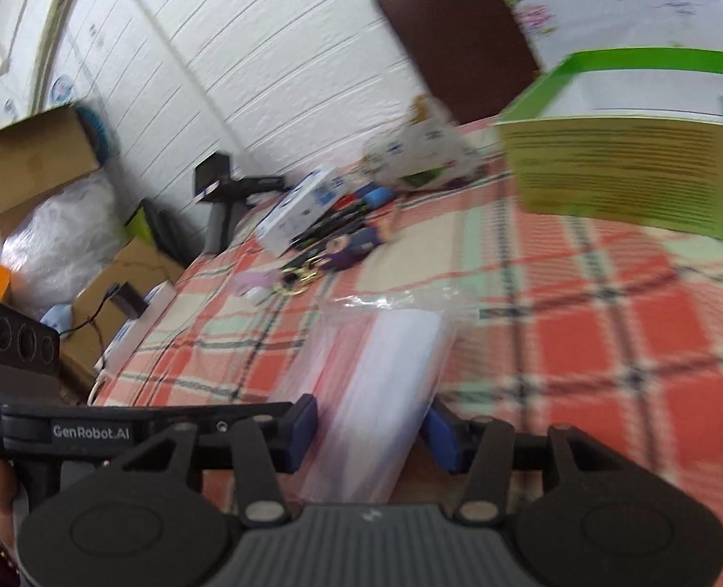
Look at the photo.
### Is the camera more than 100 centimeters away from pixel (295, 91)?
no

### Along the viewing direction, how far away is pixel (153, 514), in cm? Round it. Number only.
5

### In this image, is pixel (200, 362) over 16 centimeters away from the camera?
yes

### Which one is farther, camera-wise: pixel (630, 266) or pixel (490, 229)?
pixel (490, 229)

### Measure the straight-line distance from pixel (153, 514) to pixel (490, 229). Report lengths in cm. Round it. Number only.
24

### Estimate the true distance between pixel (295, 91) and pixel (200, 362). Report lengths in cm. Round it. Number only.
47

### What is the direct line distance between pixel (630, 266) and pixel (671, 286), in cm? Round it. Number only.
3

